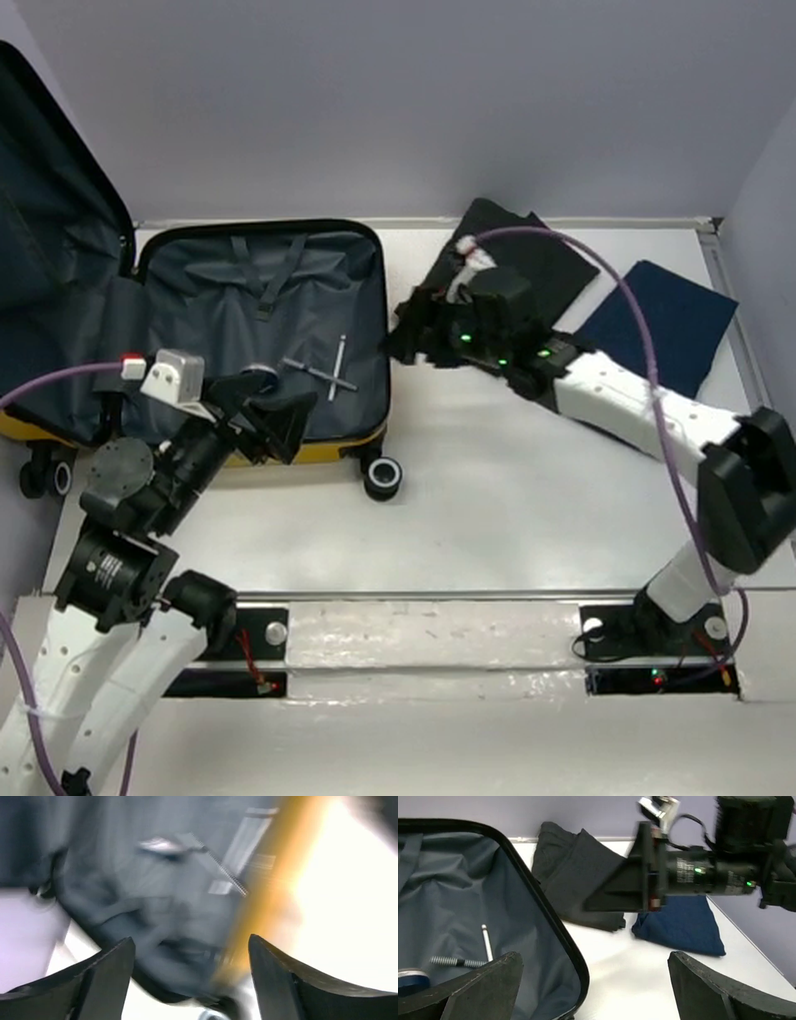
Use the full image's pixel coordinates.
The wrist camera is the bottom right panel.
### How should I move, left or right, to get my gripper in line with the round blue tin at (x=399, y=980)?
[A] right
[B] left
[B]

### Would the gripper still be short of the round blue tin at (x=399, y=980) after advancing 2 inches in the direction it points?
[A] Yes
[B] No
[A]

